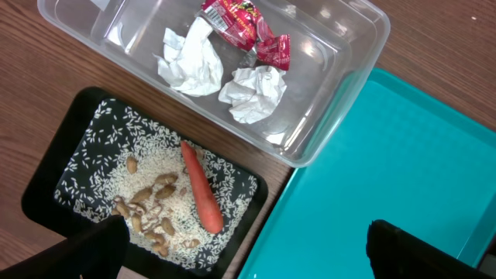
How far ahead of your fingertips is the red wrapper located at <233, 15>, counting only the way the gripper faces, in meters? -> 0.283 m
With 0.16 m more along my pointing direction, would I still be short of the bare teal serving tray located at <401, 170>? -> yes
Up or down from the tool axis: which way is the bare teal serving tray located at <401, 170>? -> down
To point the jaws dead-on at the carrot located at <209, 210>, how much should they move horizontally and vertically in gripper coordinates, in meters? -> left 0.051 m, down 0.154 m
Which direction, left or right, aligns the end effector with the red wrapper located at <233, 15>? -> left
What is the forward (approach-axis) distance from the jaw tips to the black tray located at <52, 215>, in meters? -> 0.191 m
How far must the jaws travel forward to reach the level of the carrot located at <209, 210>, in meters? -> 0.184 m
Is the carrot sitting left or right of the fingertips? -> left
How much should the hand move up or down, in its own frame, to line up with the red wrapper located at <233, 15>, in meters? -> up 0.074 m
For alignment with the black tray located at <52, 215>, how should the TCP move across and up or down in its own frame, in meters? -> left 0.271 m, down 0.173 m
